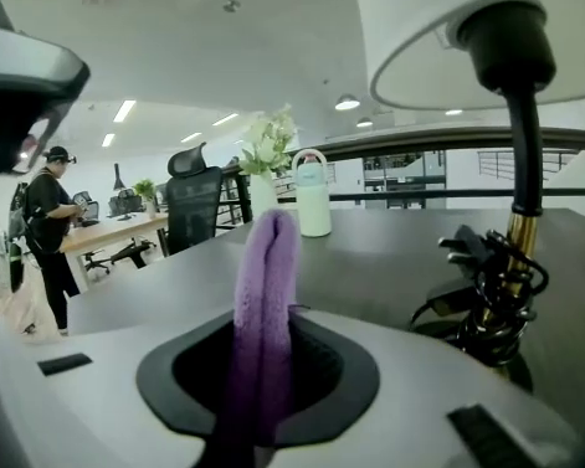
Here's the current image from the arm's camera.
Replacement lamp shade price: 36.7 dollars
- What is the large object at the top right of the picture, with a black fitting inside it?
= It is a lamp with a white shade.
- Along the viewing direction, how far away is the point at (242, 63) (millimeters)? Just the number.
= 2393
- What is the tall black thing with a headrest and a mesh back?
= It is an office chair.
- What's the camera depth reading for the cloth near (271, 265) (millimeters)? Just the number.
= 95
- Measure the straight-line distance from the point at (349, 171) to the cloth near (271, 265). Use millimeters. Just the number.
= 7763
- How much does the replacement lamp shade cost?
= The replacement lamp shade costs 36.7 dollars.
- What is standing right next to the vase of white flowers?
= A pale green bottle with a carrying loop is standing next to the vase.
